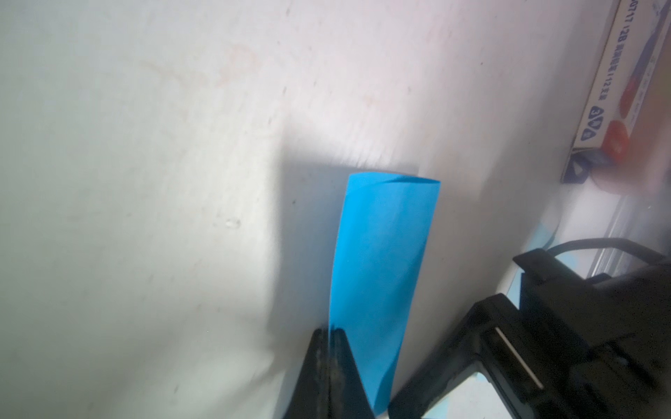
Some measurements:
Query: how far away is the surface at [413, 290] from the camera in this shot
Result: The surface at [413, 290] lies at roughly 11.9 centimeters from the camera.
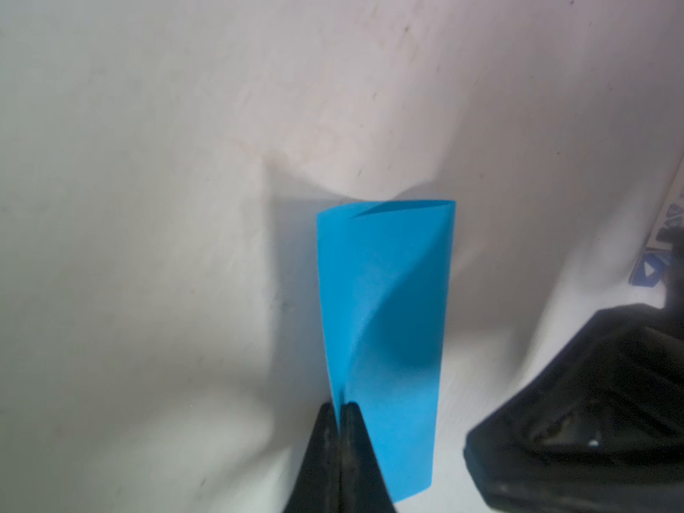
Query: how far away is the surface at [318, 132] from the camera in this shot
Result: The surface at [318, 132] lies at roughly 6.9 centimeters from the camera.
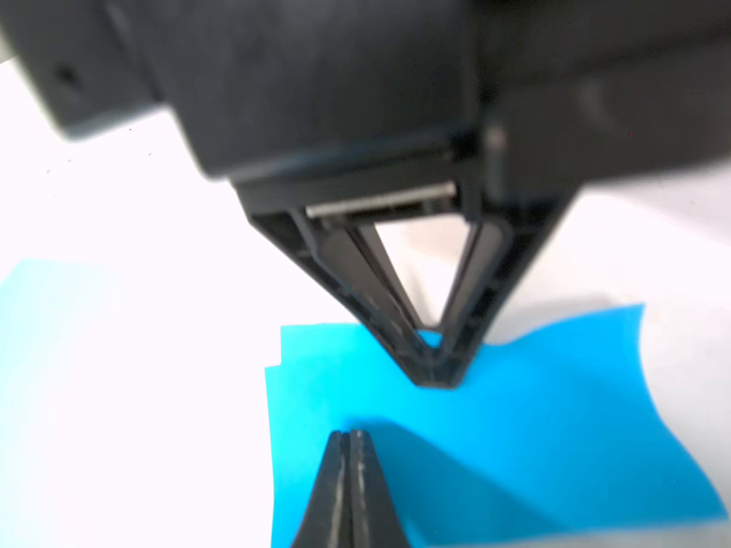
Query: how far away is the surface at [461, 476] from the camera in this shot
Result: The surface at [461, 476] lies at roughly 9.6 centimeters from the camera.
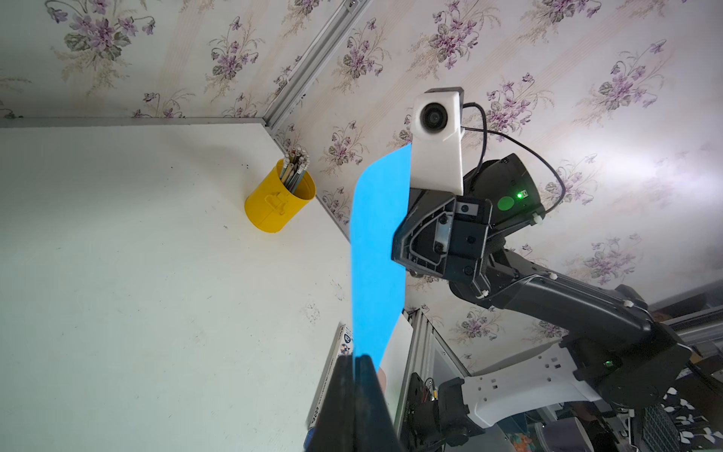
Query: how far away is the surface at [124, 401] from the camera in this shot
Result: The surface at [124, 401] lies at roughly 26.5 centimeters from the camera.
